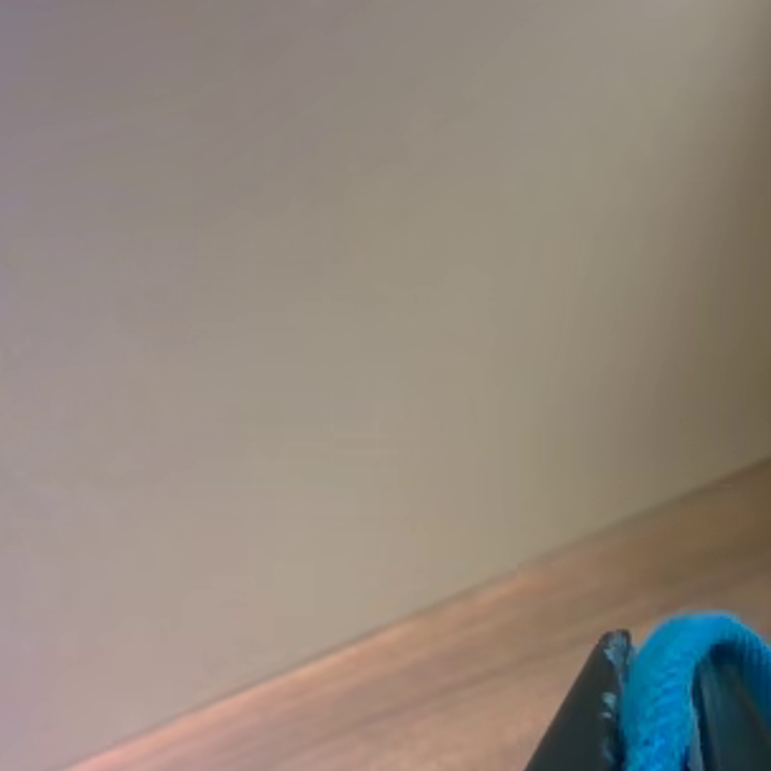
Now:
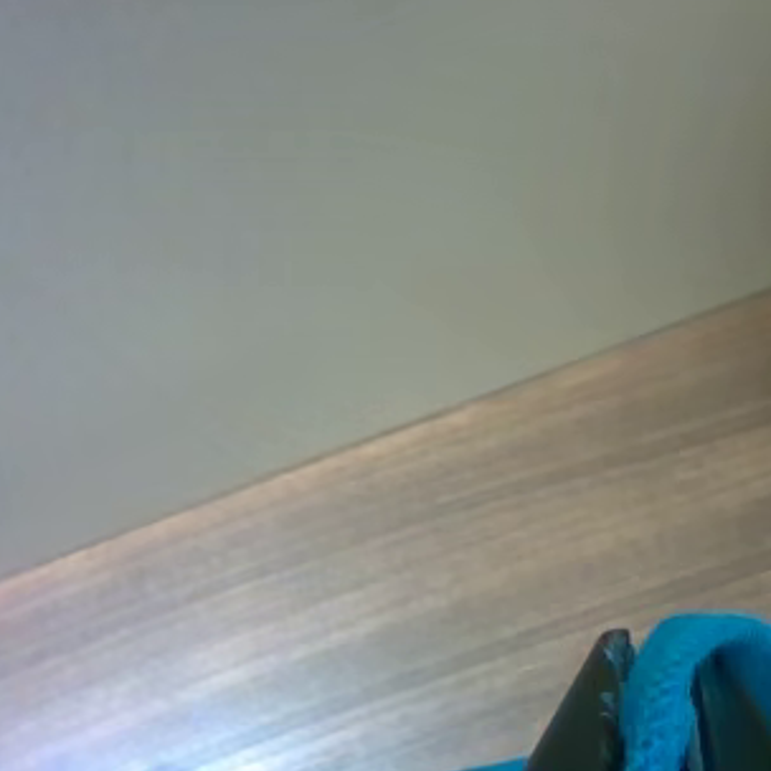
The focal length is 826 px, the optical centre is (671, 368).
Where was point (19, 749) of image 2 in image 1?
out of view
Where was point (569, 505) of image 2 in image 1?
[491, 701]
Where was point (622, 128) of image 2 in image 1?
[533, 376]
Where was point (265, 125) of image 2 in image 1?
[264, 377]
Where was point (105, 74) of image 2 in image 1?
[156, 340]
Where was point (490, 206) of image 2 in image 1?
[429, 440]
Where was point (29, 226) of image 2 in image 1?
[60, 459]
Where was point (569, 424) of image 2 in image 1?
[489, 632]
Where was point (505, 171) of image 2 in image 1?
[443, 411]
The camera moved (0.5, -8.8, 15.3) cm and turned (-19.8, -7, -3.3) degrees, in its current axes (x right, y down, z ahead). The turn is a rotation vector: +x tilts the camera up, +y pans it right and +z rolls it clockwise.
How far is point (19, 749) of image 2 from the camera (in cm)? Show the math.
Match in image 1: out of view, so can't triangulate
Estimated depth ≈ 62.6 cm
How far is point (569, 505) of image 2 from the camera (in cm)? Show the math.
Match in image 1: (491, 701)
Lens distortion: small
Corrected for the turn = (491, 701) rotated by (19.8, 7, 3.3) degrees = (595, 389)
Parallax in y = 389 - 505 = -116 px
Pixels from centre = 389 - 368 = 21 px
Depth = (focal length * move down - pixels from centre * move ahead) / parallax = (826 * (-8.8) - 21 * 15.3) / (-116) = (-7268.8 - 321.3) / (-116) = -7590.1 / (-116) = 65.4 cm
